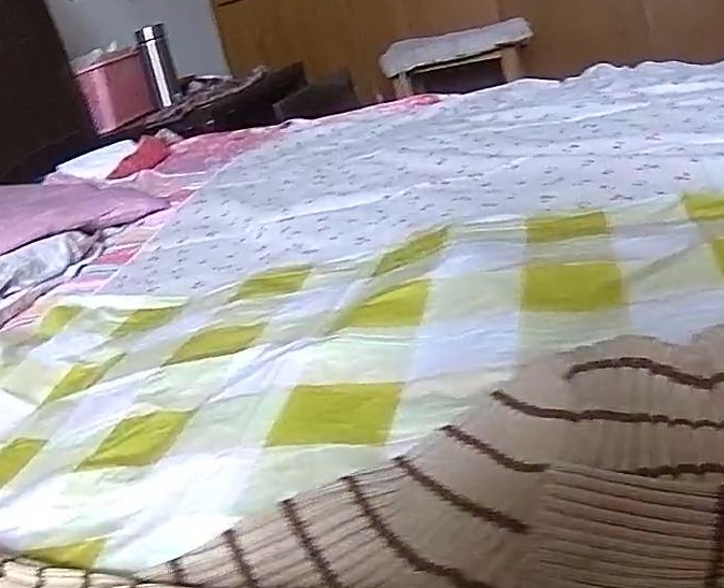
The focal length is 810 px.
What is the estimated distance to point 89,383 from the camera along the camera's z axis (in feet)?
1.733

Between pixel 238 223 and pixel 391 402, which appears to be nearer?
pixel 391 402

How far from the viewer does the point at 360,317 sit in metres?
0.473

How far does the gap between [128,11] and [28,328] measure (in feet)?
5.102

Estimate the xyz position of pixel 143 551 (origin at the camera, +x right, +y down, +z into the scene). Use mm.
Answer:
(-91, 101, 306)

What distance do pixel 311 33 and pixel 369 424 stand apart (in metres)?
2.189

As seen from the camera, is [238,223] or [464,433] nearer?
[464,433]

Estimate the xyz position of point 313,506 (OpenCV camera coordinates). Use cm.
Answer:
(-1.9, 7.8, 29.2)

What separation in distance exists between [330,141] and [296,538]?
0.911 m

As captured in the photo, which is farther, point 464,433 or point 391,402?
point 391,402

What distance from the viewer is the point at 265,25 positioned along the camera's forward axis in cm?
239.8

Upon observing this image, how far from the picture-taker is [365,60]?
235.3 centimetres

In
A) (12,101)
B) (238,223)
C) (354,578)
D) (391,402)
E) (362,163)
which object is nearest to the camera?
(354,578)

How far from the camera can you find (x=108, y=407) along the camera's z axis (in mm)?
469

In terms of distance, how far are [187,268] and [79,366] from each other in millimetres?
191

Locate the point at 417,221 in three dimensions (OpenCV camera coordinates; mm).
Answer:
(46, -61, 676)

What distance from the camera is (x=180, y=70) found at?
224.1 centimetres

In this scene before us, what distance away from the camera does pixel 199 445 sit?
379 mm

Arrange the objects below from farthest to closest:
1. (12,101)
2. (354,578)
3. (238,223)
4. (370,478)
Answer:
(12,101), (238,223), (370,478), (354,578)

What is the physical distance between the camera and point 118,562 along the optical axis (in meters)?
0.304

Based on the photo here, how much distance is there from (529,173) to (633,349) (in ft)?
1.408

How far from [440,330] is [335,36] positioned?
6.847 feet

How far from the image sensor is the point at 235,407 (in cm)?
40.8
